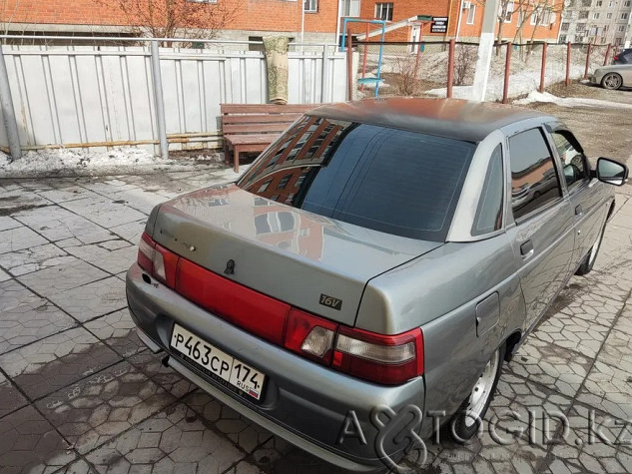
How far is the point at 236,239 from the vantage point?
2117 millimetres

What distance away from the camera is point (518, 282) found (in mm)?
2467

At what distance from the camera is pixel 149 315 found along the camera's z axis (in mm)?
2442

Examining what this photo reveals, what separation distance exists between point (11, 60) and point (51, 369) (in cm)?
537

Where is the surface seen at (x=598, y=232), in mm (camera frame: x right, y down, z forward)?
(2441, -43, 4372)

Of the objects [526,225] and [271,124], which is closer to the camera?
[526,225]

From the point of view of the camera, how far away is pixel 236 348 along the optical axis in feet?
6.68

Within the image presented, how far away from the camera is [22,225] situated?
5.20 m

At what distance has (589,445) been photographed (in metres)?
2.62

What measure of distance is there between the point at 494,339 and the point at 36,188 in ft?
20.2

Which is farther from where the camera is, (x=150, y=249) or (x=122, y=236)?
(x=122, y=236)

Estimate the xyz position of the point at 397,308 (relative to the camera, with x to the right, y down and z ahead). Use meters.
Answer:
(0.29, 0.25, 1.79)

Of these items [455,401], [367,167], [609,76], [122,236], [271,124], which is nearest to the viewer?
[455,401]

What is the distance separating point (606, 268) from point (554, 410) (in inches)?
102

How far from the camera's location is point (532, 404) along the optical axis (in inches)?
114

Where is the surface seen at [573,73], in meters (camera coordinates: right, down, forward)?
(12.10, -7.69, 23.73)

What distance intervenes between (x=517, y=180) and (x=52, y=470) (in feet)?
8.79

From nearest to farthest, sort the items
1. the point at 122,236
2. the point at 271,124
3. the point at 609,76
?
the point at 122,236, the point at 271,124, the point at 609,76

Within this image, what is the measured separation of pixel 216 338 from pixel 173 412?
2.85ft

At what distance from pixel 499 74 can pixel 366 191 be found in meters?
19.4

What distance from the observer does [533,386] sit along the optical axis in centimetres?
307

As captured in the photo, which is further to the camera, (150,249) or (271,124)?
(271,124)

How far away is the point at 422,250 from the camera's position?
2.11 m
